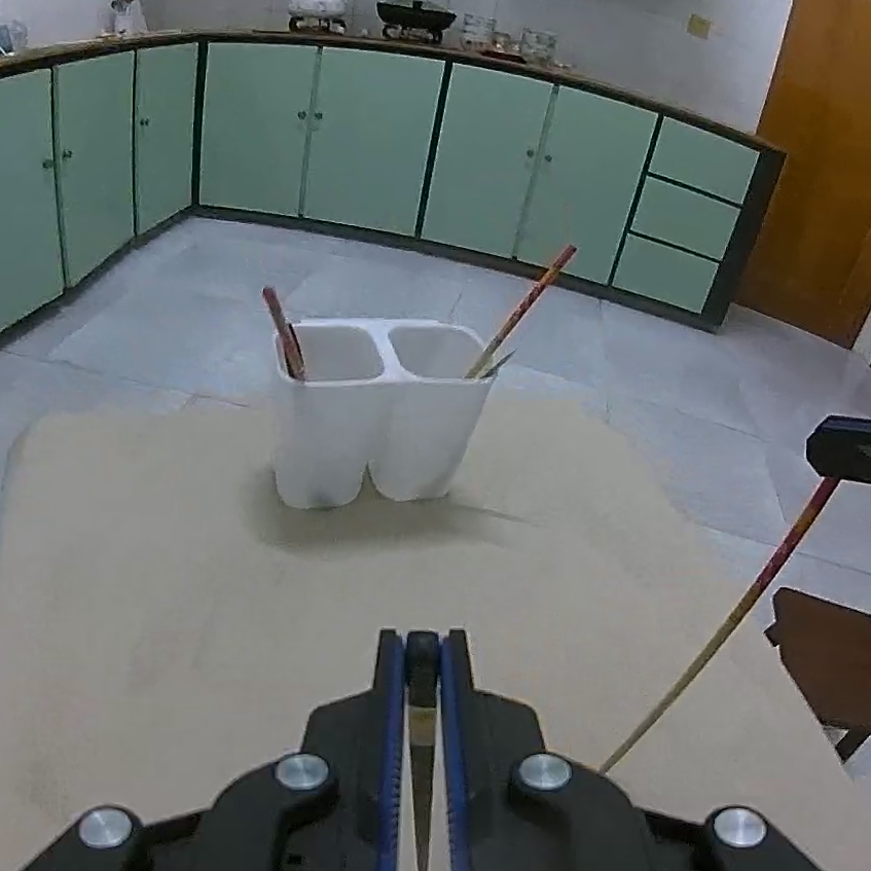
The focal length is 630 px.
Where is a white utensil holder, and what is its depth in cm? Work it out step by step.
Position in the image: (385, 401)
Endpoints: (276, 413), (480, 413)
Span in pixels = 480 − 276 = 204 px
Real span ≈ 14.2 cm
Distance from the camera = focal length × real span ÷ span in pixels = 630 × 14.2 ÷ 204 = 43.9 cm
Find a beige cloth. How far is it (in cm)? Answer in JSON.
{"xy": [168, 629], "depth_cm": 37.7}
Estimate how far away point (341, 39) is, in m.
1.760
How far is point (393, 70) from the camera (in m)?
1.813
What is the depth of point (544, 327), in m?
1.957
